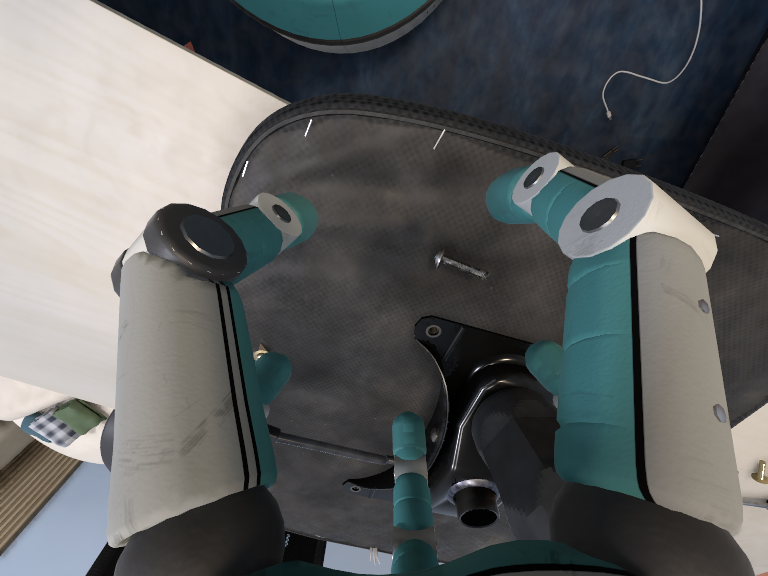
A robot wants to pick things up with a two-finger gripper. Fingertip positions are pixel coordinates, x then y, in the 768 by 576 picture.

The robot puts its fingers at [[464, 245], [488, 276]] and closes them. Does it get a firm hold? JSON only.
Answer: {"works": false, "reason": "slips"}

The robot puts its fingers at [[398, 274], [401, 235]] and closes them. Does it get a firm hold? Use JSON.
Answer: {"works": false, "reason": "misses"}

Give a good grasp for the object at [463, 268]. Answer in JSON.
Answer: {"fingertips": [[450, 277], [464, 240]]}

